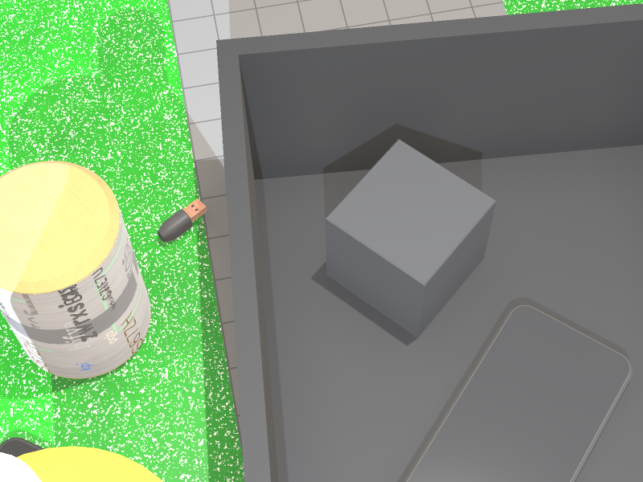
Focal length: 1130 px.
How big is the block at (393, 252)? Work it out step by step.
True size: about 8.8 cm
Edge pixels: (361, 299), (450, 172)
Apparent size = sqrt((450 - 361)^2 + (299 - 172)^2) = 155 px
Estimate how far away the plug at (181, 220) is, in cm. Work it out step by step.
True size: about 3.2 cm
Edge pixels: (159, 237), (203, 204)
Apparent size = sqrt((203 - 159)^2 + (237 - 204)^2) = 55 px
Distance = focal length * true size / apparent size = 1130 * 3.2 / 55 = 65.7 cm
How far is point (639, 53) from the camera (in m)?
0.605
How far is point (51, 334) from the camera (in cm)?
56.5
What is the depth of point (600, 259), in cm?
64.5
